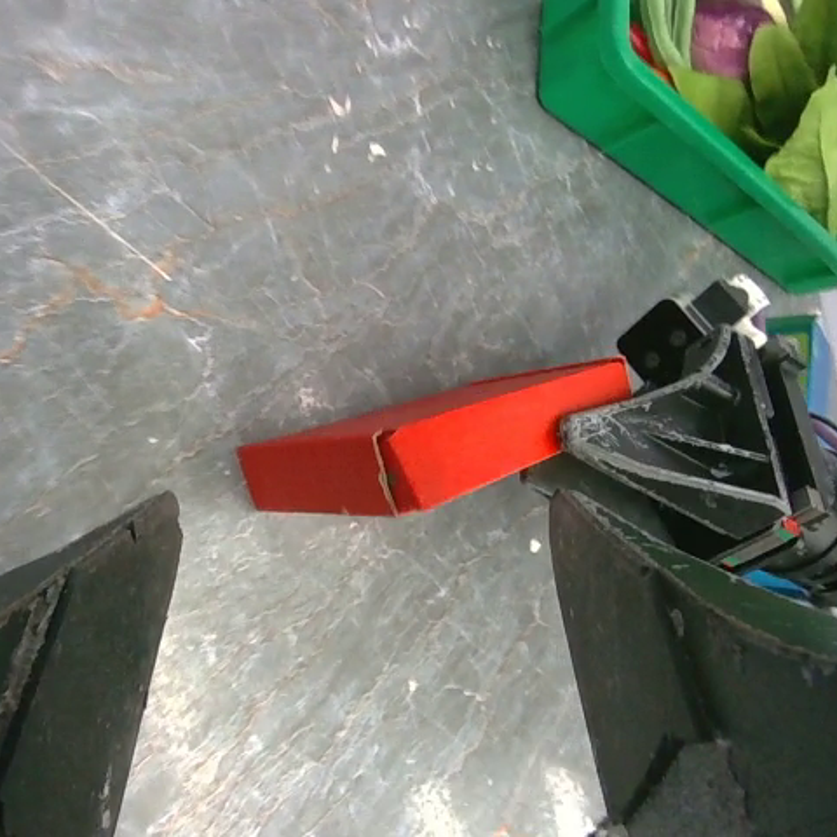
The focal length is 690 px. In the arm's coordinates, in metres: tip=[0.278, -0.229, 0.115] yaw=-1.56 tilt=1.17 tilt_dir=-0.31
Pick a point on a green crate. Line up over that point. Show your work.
Green crate: pixel (598, 88)
Going straight down, the gripper lands at: (180, 527)
Gap right in the picture ~ 0.198 m
Gap up in the picture ~ 0.231 m
Picture right, in the arm's axes = (cos(yaw), sin(yaw)) = (cos(-1.56), sin(-1.56)) = (0.011, -1.000)
Picture up, in the arm's axes = (-sin(yaw), cos(yaw)) = (1.000, 0.011)
Move = gap right * picture right + gap up * picture up = 0.198 * (0.011, -1.000) + 0.231 * (1.000, 0.011) = (0.233, -0.195) m
Goal = tip + move = (0.278, -0.229) + (0.233, -0.195) = (0.511, -0.424) m
Distance to move = sqrt(0.233**2 + (-0.195)**2) = 0.304 m
Lined up before the move (within 0.02 m)? 0.304 >= 0.02, so no
